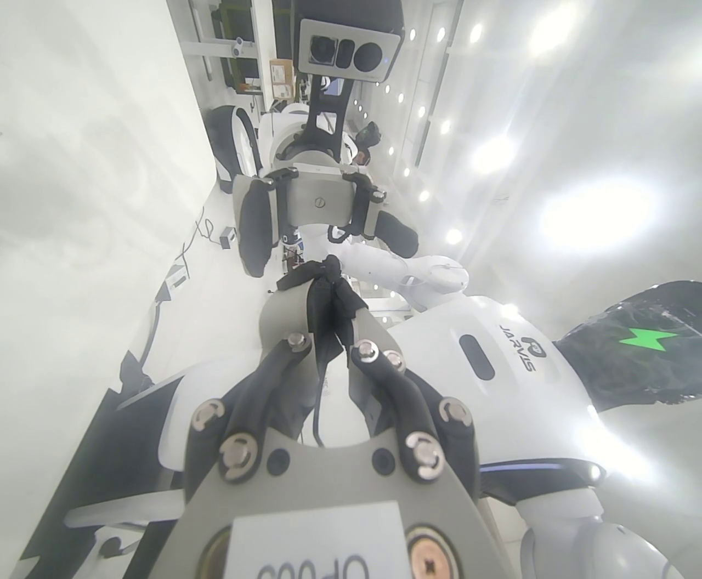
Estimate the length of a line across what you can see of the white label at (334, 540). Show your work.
Real size ≈ 3.4 cm
Endpoints: (231, 540), (405, 540)
Apparent size = 405 - 231 = 174 px
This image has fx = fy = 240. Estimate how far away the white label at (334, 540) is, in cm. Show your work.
Depth = focal length × real size / apparent size = 240 × 3.4 / 174 = 4.7 cm
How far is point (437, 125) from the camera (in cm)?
506.0
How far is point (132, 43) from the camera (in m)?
0.347
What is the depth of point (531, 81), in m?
3.477
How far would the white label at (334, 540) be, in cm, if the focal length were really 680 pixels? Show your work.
Depth = focal length × real size / apparent size = 680 × 3.4 / 174 = 13.3 cm
